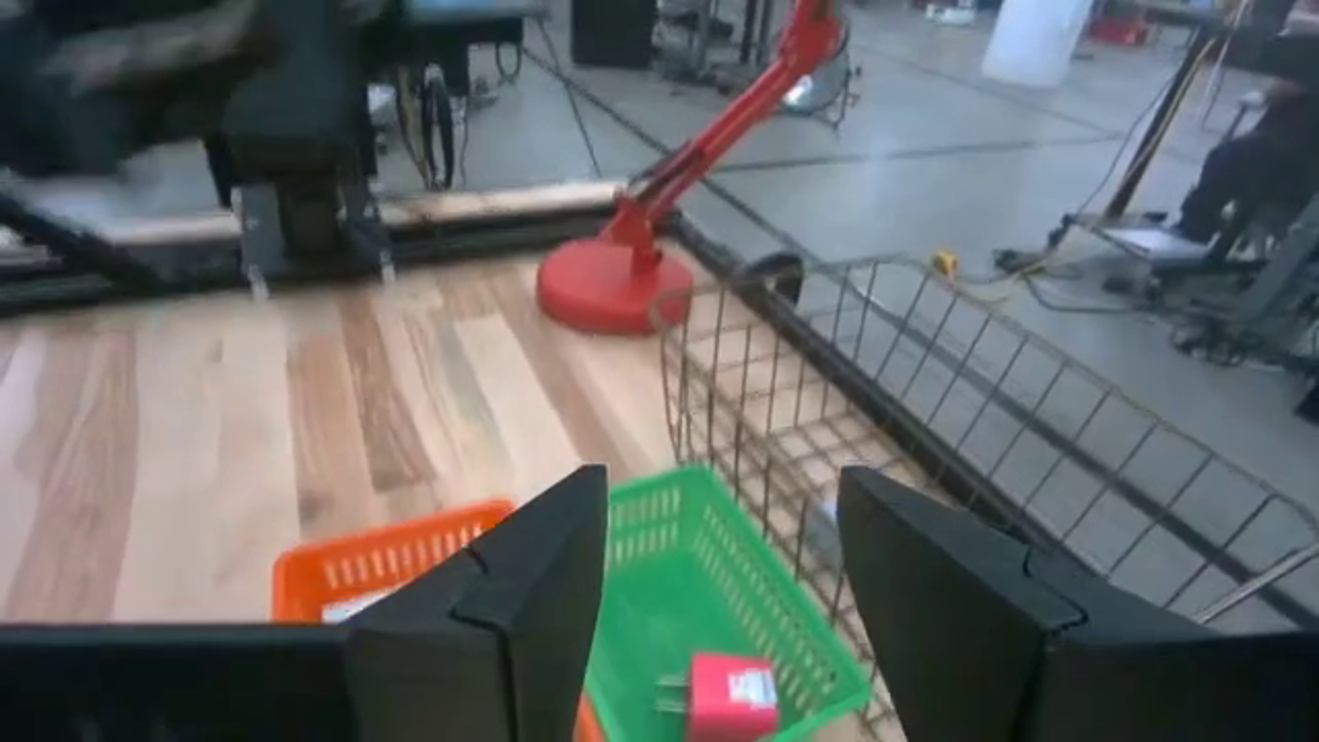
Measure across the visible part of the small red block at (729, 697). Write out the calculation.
Actual size ~ 3.8 cm
Edge pixels: (689, 697), (775, 697)
Size in the image = 775 - 689 = 86 px
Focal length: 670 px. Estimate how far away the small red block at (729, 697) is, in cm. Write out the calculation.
Distance from the camera = focal length * actual size / size in the image = 670 * 3.8 / 86 = 29.6 cm
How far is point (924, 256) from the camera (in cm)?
286.3
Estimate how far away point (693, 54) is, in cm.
471.3
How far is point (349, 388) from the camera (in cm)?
49.0
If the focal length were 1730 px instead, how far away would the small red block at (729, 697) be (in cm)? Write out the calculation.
Distance from the camera = focal length * actual size / size in the image = 1730 * 3.8 / 86 = 76.4 cm
